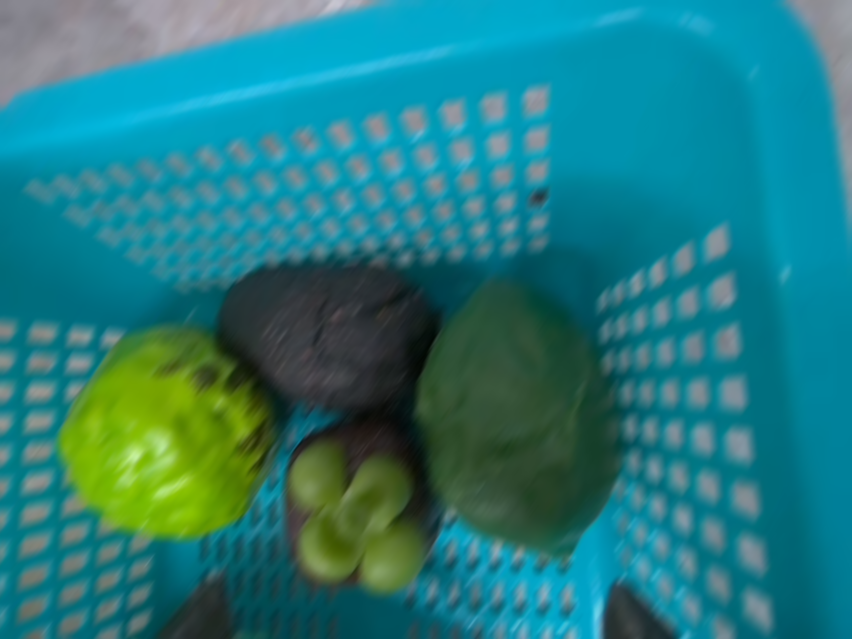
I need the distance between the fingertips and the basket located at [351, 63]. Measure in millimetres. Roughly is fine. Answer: 111
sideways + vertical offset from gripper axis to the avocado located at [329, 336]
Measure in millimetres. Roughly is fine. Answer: 37 to the left; 4 up
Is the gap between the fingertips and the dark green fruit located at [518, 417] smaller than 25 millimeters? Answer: No
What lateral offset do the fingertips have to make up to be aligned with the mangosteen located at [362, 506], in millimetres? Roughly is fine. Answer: 22 to the left
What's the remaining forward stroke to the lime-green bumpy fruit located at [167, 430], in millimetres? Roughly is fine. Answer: 64
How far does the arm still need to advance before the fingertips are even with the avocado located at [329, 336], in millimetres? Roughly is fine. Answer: 89
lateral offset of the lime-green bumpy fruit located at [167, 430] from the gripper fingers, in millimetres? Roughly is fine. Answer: 88 to the left
